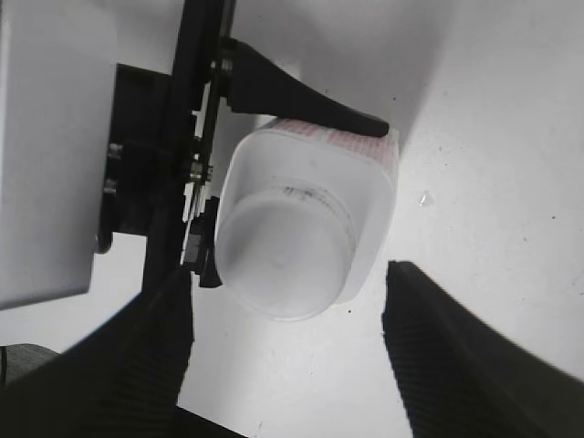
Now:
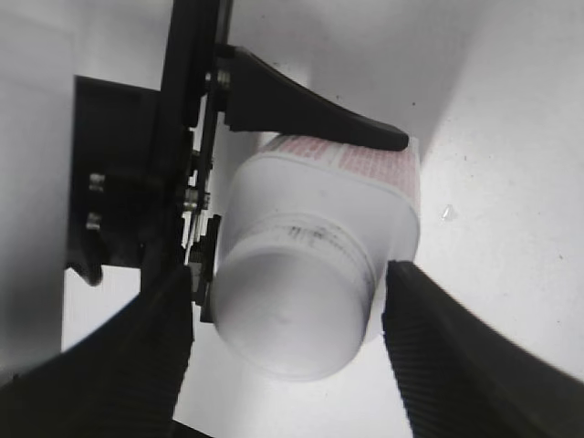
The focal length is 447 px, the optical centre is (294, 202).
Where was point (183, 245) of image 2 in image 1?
[184, 220]
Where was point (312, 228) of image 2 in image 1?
[303, 189]
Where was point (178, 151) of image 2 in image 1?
[185, 129]
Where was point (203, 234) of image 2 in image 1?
[203, 211]
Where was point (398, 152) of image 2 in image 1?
[379, 138]
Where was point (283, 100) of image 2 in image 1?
[278, 87]
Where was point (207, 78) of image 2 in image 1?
[212, 65]
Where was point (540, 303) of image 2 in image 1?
[507, 283]
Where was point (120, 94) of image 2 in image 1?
[136, 77]
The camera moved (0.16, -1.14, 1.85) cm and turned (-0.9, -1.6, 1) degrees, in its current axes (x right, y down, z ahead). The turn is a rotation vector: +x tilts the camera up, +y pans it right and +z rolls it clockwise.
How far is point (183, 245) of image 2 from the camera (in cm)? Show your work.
Same point in image 1: (184, 220)
Lens distortion: small
With the camera's turn undone = (184, 220) rotated by (0.9, 1.6, -1) degrees = (197, 215)
Shift in y = 215 - 245 = -30 px
Pixels from centre = 215 - 202 = 13 px
Depth = (focal length · move down - pixels from centre · move ahead) / shift = (447 · (-1.14) - 13 · 1.85) / (-30) = (-509.58 - 24.05) / (-30) = -533.63 / (-30) = 17.8 cm
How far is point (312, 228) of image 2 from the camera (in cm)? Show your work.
Same point in image 1: (303, 189)
Lens distortion: small
With the camera's turn undone = (303, 189) rotated by (0.9, 1.6, -1) degrees = (315, 182)
Shift in y = 182 - 228 = -46 px
Pixels from centre = 182 - 202 = -20 px
Depth = (focal length · move down - pixels from centre · move ahead) / shift = (447 · (-1.14) - (-20) · 1.85) / (-46) = (-509.58 - (-37)) / (-46) = -472.58 / (-46) = 10.3 cm
